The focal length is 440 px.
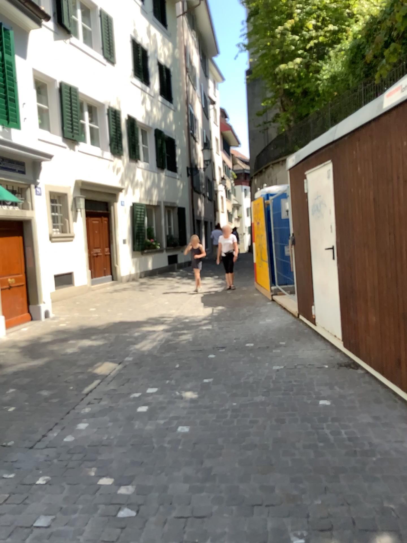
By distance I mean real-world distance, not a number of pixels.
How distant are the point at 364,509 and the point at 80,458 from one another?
1.91 meters

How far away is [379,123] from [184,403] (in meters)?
2.87

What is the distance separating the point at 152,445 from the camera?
10.6 feet

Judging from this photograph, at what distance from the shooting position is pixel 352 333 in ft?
14.9

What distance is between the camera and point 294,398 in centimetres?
387

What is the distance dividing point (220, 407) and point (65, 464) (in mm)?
1335

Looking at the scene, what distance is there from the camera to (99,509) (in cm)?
254

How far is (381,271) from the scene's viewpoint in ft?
12.1

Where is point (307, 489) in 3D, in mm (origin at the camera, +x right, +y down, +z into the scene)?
(591, 1262, 2547)

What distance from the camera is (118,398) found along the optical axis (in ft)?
13.9

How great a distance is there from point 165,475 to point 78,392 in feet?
6.40

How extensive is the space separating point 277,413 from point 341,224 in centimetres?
210

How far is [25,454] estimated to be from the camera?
3.29m

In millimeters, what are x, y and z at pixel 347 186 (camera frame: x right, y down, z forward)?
(1402, -814, 4344)

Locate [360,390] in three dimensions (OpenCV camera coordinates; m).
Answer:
(1.38, 1.06, 3.93)

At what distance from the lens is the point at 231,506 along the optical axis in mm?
2467

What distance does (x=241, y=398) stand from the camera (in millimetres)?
3971
